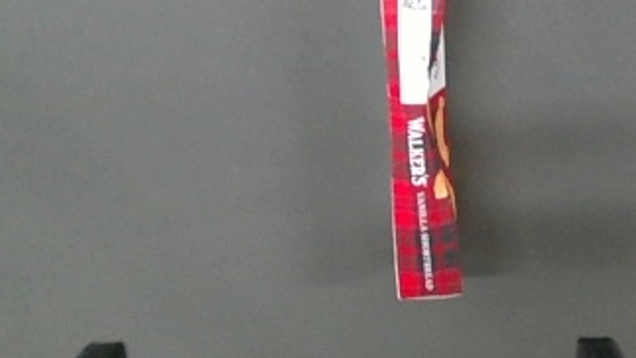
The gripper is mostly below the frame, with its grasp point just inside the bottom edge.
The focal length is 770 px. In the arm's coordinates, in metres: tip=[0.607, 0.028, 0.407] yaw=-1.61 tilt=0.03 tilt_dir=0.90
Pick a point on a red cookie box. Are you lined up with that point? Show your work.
Red cookie box: pixel (424, 132)
Spot straight below the gripper: (391, 109)
Gap right in the image ≈ 0.021 m
Gap up in the image ≈ -0.015 m
Image right, in the arm's axes = (cos(yaw), sin(yaw)) = (cos(-1.61), sin(-1.61)) = (-0.039, -0.999)
Image up, in the arm's axes = (-sin(yaw), cos(yaw)) = (0.999, -0.039)
Move = gap right × image right + gap up × image up = 0.021 × (-0.039, -0.999) + (-0.015) × (0.999, -0.039) = (-0.016, -0.020) m
Goal = tip + move = (0.607, 0.028) + (-0.016, -0.020) = (0.591, 0.008) m
Length of the move = √((-0.016)² + (-0.020)²) = 0.026 m
Lined up (within 0.02 m)? 0.026 ≥ 0.02, so no
